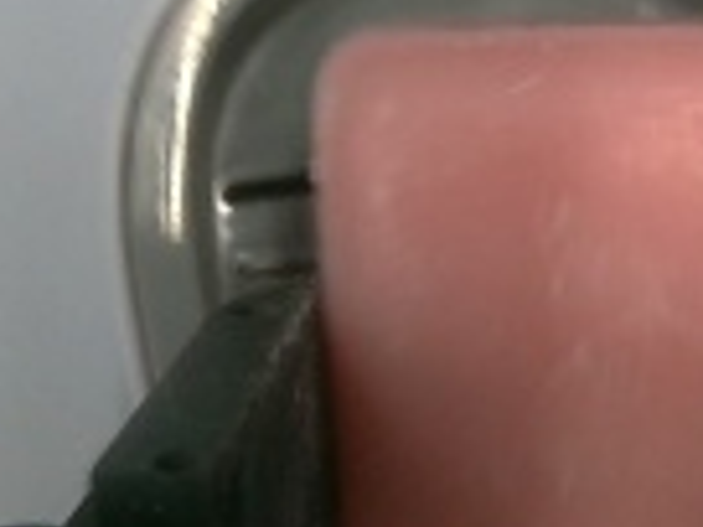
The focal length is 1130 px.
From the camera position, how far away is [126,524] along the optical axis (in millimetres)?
70

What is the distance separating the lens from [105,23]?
171mm

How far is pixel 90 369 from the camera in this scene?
0.168 meters

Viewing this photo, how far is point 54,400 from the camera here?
16.8cm

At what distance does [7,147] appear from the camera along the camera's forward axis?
0.171 metres

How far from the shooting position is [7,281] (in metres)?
0.170

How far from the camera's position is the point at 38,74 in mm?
171
